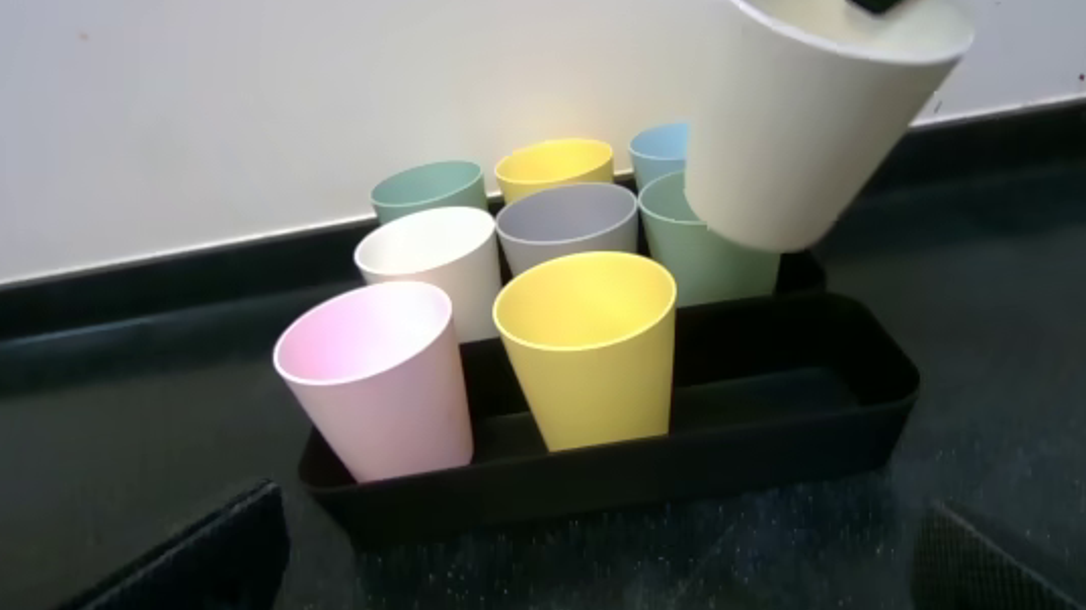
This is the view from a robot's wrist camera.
[request] To wedge a folded napkin into the gap between the yellow cup at x=584, y=313 and the pink cup at x=367, y=353, which side of the yellow cup at x=584, y=313 should it go against, from the camera's view: right or left?
[reply] Left.
[request] If an ultrasonic sensor beside the lens pinged both, which echo would return first: the pink cup at x=367, y=353 or the white cup at x=823, y=73?
[reply] The white cup.
[request] To set a cup at the far left of the pair in the image, next to which object should it go, the white cup at x=823, y=73 or the yellow cup at x=584, y=313?
[reply] The yellow cup.
[request] If I tell someone standing where the camera is to look left of the pink cup at x=367, y=353 to find the white cup at x=823, y=73, is that correct advice?
[reply] No.
[request] Which side of the frame, left or right, holds the black tray at x=795, y=379?
[reply] Right.
[request] Would shoving the black tray at x=795, y=379 leftward bring it closer to the middle of the picture?
[reply] Yes.
